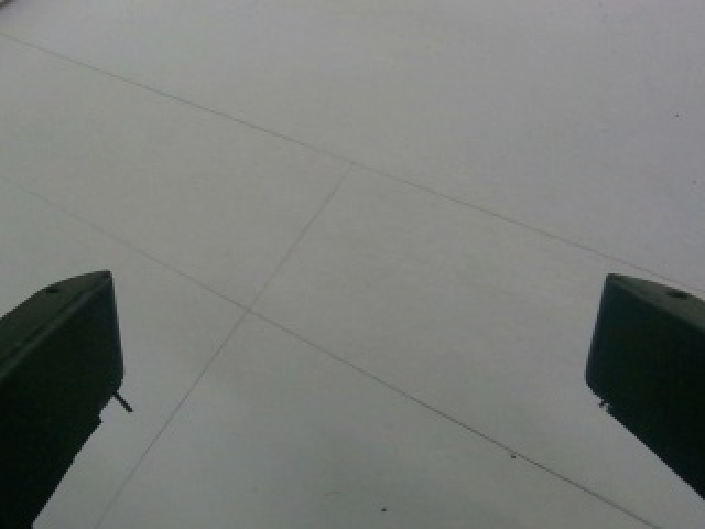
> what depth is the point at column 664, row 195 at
Its depth is about 22.5 centimetres.
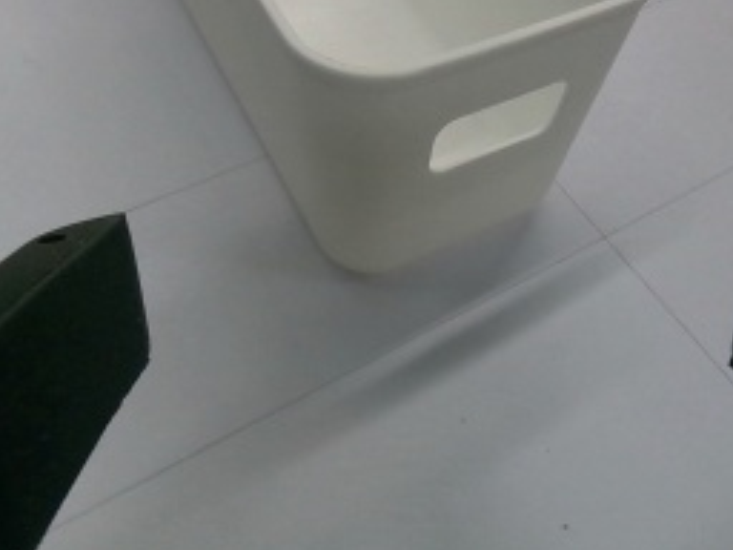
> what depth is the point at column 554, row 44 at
Its depth is about 14.0 centimetres.
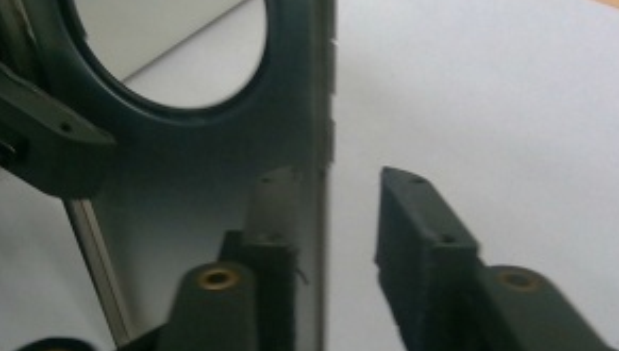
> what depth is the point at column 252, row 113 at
Its depth is about 12.3 centimetres.
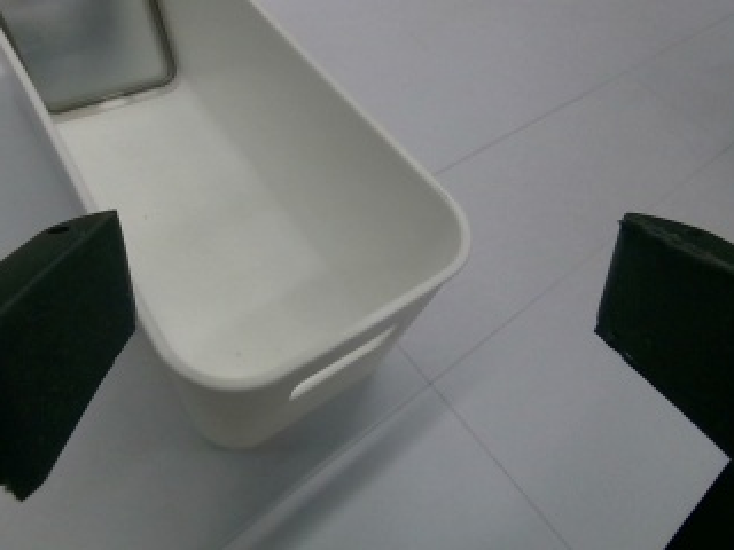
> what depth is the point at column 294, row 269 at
Its depth is about 24.1 centimetres.
